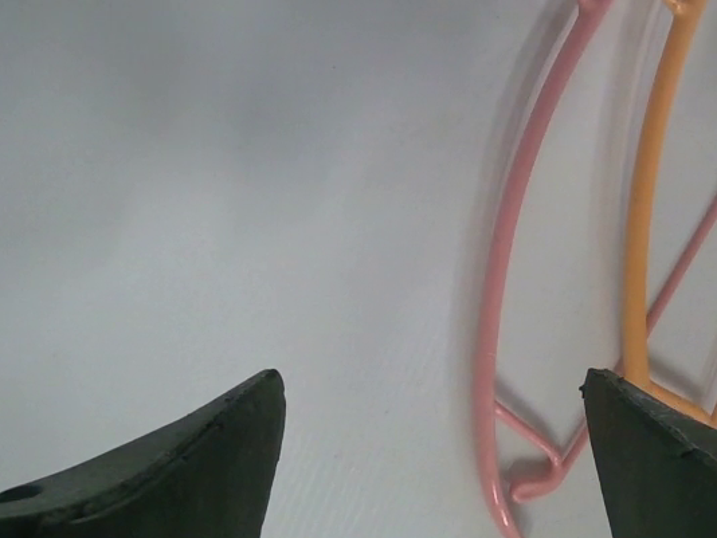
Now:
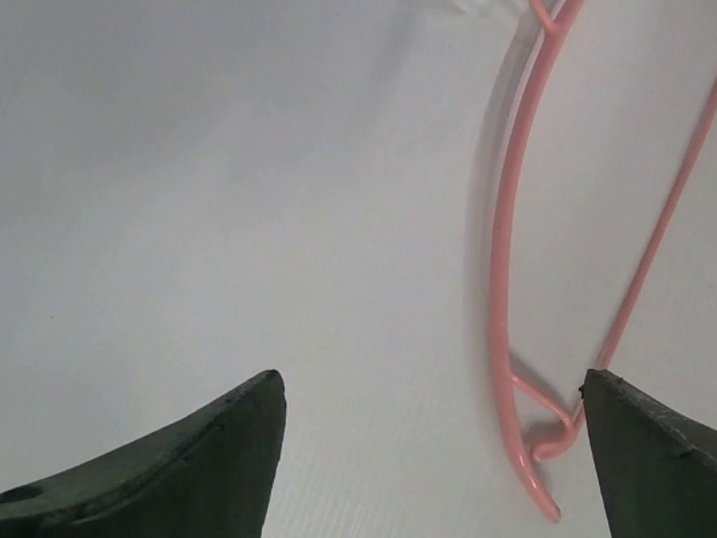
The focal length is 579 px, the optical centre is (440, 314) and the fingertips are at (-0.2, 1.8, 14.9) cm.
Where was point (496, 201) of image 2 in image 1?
[499, 209]
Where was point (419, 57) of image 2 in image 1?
[425, 33]
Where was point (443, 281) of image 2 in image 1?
[428, 299]
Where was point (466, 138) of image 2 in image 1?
[472, 133]
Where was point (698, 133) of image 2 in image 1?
out of view
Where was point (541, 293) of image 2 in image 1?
[541, 314]
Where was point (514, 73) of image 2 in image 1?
[538, 55]
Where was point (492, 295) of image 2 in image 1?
[482, 317]
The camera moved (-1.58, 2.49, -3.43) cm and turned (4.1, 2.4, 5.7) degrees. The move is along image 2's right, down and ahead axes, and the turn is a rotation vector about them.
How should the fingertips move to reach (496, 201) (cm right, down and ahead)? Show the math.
Match in image 1: (499, 209)
Lens distortion: small
With the camera's turn undone = (499, 209) rotated by (-4.1, -2.4, -5.7) degrees = (466, 247)
Shift in y = 247 - 201 = 46 px
Pixels from centre = 247 - 314 = -67 px
Depth = (focal length · move down - pixels from centre · move ahead) / shift = (579 · 2.49 - (-67) · (-3.43)) / 46 = (1441.71 - 229.81) / 46 = 1211.9 / 46 = 26.3 cm
Right of the camera = (x - centre x) · depth / focal length = (496 - 440) · 26.3 / 579 = 2.5 cm
Down from the camera = (y - centre y) · depth / focal length = (201 - 314) · 26.3 / 579 = -5.1 cm
From the fingertips = (right, down, depth) - fingertips = (2.5, -5.1, 26.3) - (-0.2, 1.8, 14.9) = (2.7, -6.9, 11.4) cm
Would closing now pinch that exact spot? no
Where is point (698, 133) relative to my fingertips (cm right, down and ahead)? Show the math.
Match in image 1: out of view, so can't triangulate
Depth by eye ≈ 32.8 cm
Right of the camera ≈ 14.8 cm
Down from the camera ≈ -10.3 cm
From the fingertips = (right, down, depth) - fingertips = (14.8, -10.3, 32.8) - (-0.2, 1.8, 14.9) = (15.0, -12.1, 17.9) cm
Would closing now pinch that exact spot? no
